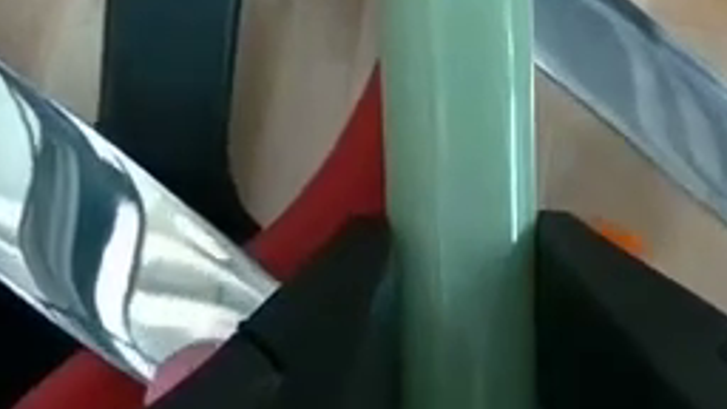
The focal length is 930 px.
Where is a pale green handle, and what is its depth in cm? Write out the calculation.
Location: (458, 69)
Edges: (395, 249), (528, 245)
Size in pixels = √((528 - 395)² + (249 - 245)²) = 133 px
True size ≈ 1.4 cm
Depth = focal length × true size / size in pixels = 930 × 1.4 / 133 = 9.8 cm
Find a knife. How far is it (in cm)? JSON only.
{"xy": [711, 137], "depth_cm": 12.7}
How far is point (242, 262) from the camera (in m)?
0.106
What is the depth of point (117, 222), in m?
0.104
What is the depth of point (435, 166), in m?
0.096
